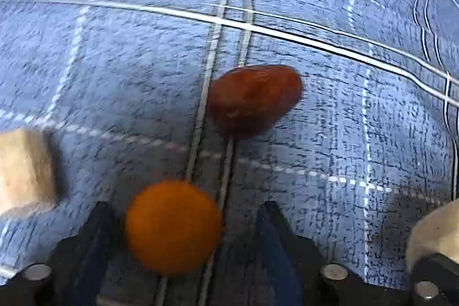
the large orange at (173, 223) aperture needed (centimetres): 3.2
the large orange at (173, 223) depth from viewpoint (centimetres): 10.3
